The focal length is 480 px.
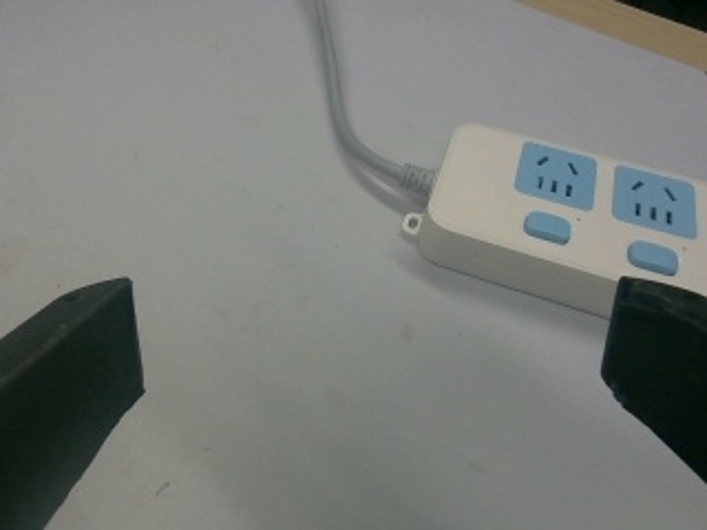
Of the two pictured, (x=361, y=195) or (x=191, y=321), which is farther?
(x=361, y=195)

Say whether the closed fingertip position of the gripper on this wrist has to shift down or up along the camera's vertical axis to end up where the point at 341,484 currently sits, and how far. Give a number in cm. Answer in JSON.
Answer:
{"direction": "down", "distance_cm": 7.3}

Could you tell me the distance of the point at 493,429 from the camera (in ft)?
0.617

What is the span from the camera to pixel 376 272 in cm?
22.6

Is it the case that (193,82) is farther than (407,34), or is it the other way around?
(407,34)

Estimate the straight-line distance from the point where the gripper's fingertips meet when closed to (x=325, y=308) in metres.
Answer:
0.103

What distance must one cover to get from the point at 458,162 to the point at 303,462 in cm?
14.6

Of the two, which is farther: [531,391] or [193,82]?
[193,82]

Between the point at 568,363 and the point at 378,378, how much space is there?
8.0 cm

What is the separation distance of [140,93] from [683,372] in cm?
30.9

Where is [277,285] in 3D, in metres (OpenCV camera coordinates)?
(-0.035, 0.010, 0.219)

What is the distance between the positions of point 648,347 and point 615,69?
30.2cm

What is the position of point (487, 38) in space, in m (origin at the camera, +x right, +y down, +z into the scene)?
(0.092, -0.157, 0.337)

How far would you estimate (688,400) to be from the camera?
78 mm

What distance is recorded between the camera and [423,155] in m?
0.270

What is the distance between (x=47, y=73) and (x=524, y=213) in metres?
0.305

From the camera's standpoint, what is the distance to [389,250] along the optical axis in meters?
0.233

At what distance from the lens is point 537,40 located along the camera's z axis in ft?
1.106

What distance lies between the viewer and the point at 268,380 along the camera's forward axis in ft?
0.636

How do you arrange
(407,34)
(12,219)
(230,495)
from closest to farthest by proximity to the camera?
1. (230,495)
2. (12,219)
3. (407,34)

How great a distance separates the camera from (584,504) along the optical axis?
0.175 metres

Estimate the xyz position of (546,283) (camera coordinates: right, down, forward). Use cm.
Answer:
(8.2, 0.8, 21.0)

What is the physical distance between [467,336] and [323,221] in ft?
0.291

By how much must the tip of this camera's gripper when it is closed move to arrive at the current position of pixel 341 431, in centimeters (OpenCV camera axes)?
(-0.8, 5.8, 7.2)

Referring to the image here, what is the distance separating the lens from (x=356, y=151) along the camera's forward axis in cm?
25.6

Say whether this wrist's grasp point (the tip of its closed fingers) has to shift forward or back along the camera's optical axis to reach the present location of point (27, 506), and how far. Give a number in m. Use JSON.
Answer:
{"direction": "back", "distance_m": 0.051}

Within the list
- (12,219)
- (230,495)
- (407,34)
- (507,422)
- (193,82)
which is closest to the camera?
(230,495)
